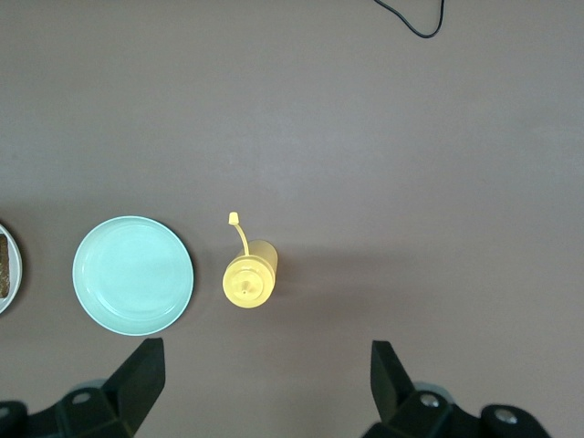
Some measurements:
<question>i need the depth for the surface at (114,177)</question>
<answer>Approximately 58.3 cm</answer>
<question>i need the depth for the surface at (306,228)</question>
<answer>Approximately 58.4 cm</answer>
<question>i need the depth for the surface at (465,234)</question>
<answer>Approximately 58.0 cm</answer>
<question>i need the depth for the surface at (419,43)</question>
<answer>Approximately 55.8 cm</answer>
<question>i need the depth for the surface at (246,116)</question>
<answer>Approximately 57.2 cm</answer>
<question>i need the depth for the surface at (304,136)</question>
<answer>Approximately 57.3 cm</answer>
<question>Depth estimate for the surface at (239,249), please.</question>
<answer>Approximately 58.9 cm</answer>
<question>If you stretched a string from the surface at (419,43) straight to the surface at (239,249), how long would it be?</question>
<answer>Approximately 44.1 cm</answer>
